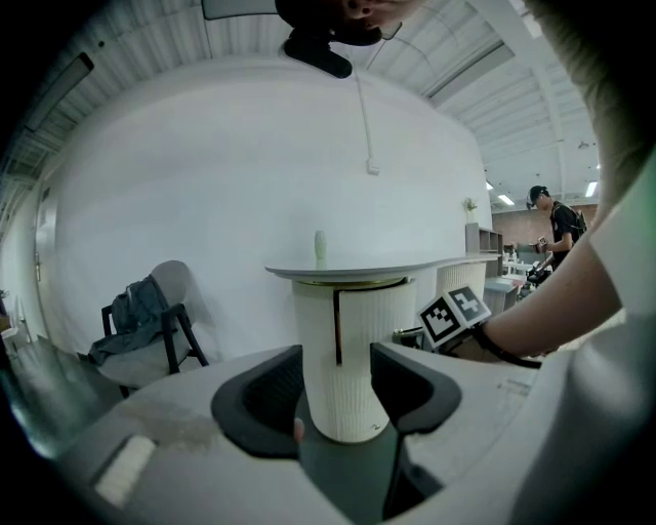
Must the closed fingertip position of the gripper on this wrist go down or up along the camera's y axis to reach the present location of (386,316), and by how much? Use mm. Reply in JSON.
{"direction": "down", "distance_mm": 54}

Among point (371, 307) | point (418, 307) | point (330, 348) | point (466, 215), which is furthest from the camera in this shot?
point (466, 215)

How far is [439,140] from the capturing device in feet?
3.548

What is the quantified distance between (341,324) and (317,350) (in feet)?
0.378

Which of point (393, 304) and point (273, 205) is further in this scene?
point (273, 205)

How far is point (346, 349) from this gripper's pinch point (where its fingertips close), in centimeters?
24.9

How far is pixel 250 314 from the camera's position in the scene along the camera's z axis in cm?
74.2

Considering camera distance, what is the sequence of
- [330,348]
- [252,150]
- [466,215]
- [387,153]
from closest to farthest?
[330,348] → [252,150] → [387,153] → [466,215]

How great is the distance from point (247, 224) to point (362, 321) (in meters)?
0.713

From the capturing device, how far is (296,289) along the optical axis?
376 millimetres

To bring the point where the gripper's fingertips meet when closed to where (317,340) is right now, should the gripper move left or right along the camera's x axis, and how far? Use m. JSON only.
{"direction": "left", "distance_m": 0.046}

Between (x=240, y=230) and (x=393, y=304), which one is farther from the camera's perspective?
(x=240, y=230)

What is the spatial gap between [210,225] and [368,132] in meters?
1.140

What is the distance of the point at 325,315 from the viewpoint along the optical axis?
0.334 metres

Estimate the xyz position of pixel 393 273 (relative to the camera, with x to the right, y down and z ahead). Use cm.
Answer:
(9.6, 1.3, 23.6)

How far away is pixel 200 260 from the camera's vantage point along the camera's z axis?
25.53 inches

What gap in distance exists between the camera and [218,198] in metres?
0.653

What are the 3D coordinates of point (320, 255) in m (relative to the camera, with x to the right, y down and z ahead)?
(-0.053, -0.039, 0.667)

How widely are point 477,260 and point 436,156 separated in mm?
1177

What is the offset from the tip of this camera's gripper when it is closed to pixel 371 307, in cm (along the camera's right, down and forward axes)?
(7.0, 3.1, 18.8)

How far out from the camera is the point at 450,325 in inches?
7.35

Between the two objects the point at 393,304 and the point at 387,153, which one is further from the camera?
the point at 387,153

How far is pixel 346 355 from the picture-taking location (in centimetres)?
32.0

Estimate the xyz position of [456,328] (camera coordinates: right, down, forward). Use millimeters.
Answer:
(178, 91, 178)

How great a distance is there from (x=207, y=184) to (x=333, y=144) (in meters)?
0.752

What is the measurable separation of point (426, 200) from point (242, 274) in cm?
135.6

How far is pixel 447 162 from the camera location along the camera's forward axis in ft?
3.693
